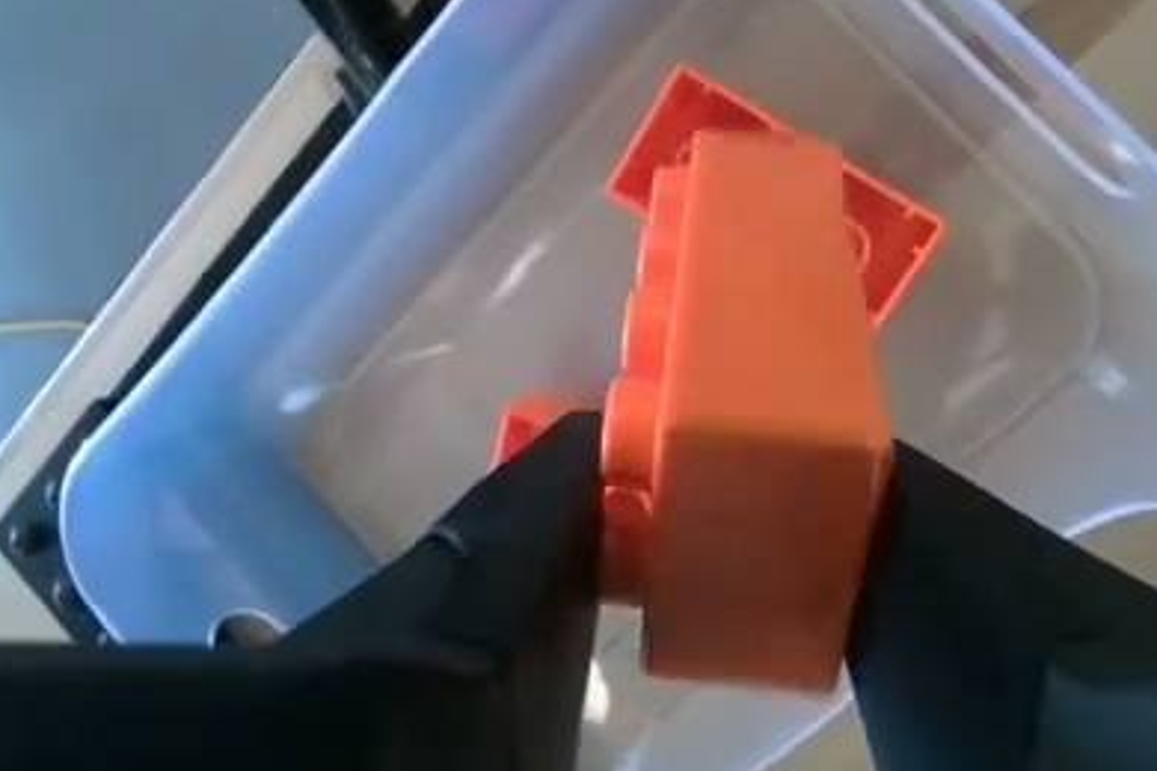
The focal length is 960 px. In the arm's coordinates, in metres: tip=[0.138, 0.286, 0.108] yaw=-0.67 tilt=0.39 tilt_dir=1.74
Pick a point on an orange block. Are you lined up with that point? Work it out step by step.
Orange block: at (743, 419)
Going straight down, the gripper lands at: (724, 461)
Gap right in the image ≈ 0.007 m
Gap up in the image ≈ 0.011 m
Image right, in the arm's axes = (cos(yaw), sin(yaw)) = (cos(-0.67), sin(-0.67)) = (0.784, -0.621)
Image up, in the arm's axes = (-sin(yaw), cos(yaw)) = (0.621, 0.784)
Move = gap right · image right + gap up · image up = 0.007 · (0.784, -0.621) + 0.011 · (0.621, 0.784) = (0.012, 0.004) m
Goal = tip + move = (0.138, 0.286) + (0.012, 0.004) = (0.150, 0.290) m
Length of the move = √(0.012² + 0.004²) = 0.013 m
Lined up (within 0.02 m)? 0.013 < 0.02, so yes
